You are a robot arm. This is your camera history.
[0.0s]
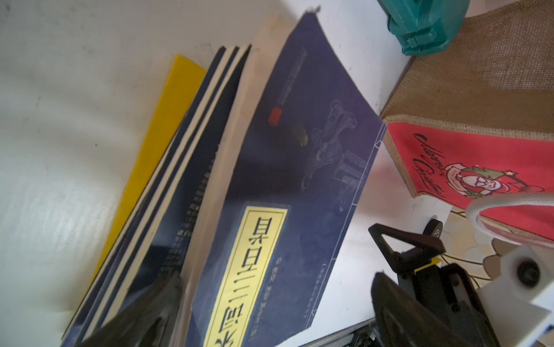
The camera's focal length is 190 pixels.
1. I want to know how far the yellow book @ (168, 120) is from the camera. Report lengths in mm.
~133 millimeters
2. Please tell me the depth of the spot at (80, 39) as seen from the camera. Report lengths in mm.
~109 millimeters
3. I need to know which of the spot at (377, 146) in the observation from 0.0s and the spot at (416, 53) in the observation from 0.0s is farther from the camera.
the spot at (416, 53) in the observation from 0.0s
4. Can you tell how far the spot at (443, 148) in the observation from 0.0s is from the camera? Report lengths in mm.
~253 millimeters
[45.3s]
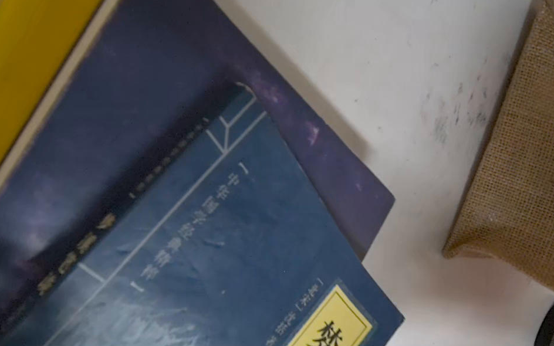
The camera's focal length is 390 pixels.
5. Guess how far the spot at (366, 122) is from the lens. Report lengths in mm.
~210 millimeters
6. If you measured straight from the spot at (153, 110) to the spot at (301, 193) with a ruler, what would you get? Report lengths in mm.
~58 millimeters
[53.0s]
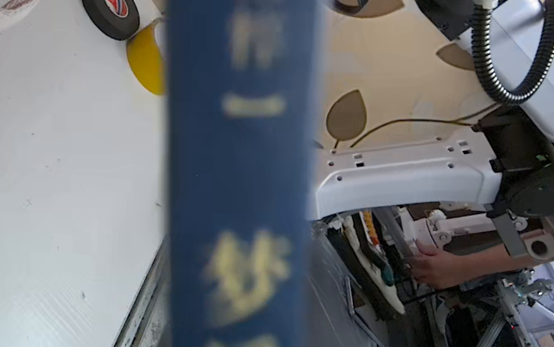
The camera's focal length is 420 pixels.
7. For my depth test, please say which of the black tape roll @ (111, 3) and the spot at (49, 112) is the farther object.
the black tape roll @ (111, 3)
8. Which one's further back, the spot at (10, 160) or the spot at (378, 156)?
the spot at (378, 156)
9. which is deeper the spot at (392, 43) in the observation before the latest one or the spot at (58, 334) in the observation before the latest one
the spot at (392, 43) in the observation before the latest one
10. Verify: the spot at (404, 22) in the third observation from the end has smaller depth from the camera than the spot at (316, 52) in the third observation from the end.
no
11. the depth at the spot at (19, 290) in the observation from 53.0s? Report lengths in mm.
~312 millimeters
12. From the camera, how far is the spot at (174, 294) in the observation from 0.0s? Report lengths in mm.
~88 millimeters
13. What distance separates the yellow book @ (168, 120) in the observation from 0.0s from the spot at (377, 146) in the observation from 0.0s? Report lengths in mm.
~165 millimeters
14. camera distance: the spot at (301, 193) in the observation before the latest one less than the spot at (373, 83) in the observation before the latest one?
yes
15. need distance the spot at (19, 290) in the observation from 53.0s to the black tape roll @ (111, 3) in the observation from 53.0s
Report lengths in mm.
~348 millimeters
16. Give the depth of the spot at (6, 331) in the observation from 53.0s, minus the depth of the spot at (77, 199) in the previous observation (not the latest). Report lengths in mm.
186 millimeters
